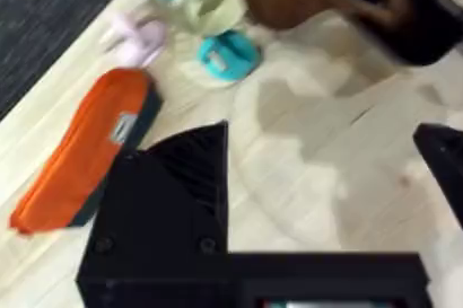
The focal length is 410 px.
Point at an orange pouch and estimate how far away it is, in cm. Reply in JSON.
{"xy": [121, 104], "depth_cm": 47.3}
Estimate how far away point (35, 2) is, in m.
1.662
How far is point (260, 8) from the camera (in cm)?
28.0
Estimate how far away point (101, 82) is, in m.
0.444
